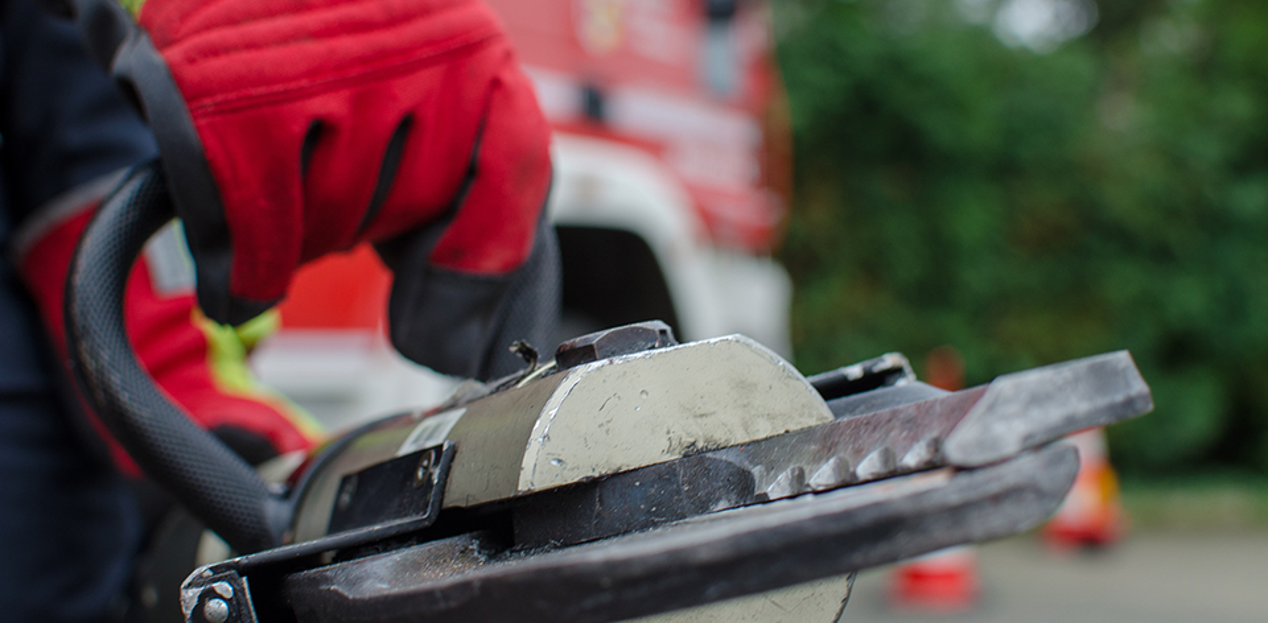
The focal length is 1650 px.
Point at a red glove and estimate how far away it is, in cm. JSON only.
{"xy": [163, 334], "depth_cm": 95.3}
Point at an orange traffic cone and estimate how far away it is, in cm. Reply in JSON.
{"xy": [945, 565], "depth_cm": 269.3}
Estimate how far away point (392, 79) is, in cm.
73.4
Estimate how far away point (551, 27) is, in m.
1.543
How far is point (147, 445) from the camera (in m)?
0.734
